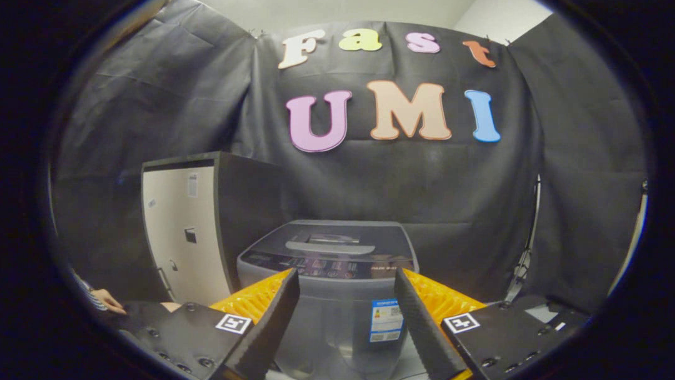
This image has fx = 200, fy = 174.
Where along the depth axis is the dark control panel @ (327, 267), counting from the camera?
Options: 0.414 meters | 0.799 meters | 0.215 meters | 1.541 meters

0.414 meters

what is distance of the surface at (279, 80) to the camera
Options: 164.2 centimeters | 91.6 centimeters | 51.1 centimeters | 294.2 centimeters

91.6 centimeters

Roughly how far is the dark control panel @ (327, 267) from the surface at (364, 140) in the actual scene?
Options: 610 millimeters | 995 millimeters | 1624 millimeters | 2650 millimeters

610 millimeters

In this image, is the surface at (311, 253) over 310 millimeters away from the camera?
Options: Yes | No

Yes

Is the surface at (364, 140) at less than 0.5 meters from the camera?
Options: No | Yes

No

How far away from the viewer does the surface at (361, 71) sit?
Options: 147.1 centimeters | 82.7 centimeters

82.7 centimeters

